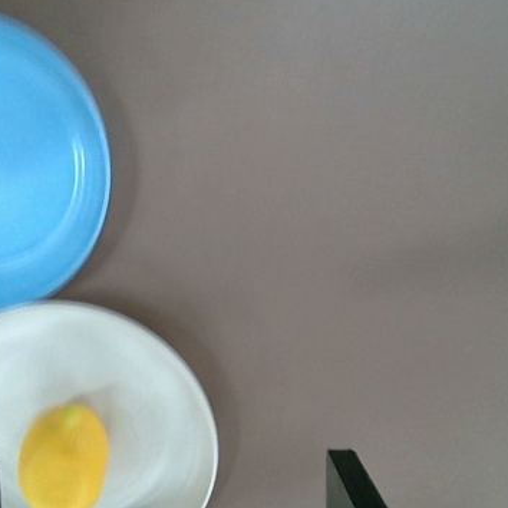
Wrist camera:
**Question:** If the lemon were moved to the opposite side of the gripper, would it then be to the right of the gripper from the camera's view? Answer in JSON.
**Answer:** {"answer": "yes"}

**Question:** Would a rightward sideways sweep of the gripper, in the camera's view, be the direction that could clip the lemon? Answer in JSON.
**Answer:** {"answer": "no"}

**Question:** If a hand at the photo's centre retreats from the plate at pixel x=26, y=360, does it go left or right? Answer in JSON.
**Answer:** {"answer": "right"}

